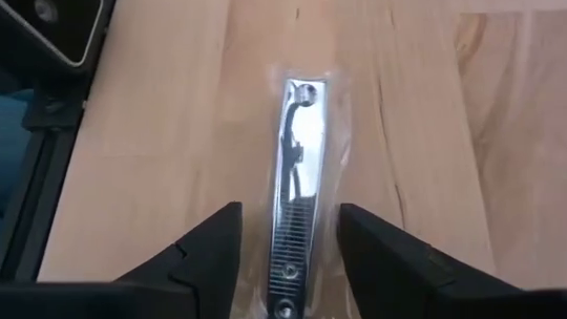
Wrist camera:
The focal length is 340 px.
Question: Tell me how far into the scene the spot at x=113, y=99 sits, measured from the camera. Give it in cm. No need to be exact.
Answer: Depth: 14 cm.

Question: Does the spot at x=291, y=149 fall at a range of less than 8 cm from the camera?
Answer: no

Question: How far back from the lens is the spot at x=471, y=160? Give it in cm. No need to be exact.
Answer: Maybe 12 cm.

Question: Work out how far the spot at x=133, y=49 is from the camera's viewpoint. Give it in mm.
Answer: I'd say 144 mm.

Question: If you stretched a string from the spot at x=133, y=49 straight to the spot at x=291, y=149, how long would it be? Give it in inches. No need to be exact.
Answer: It comes to 3 in.

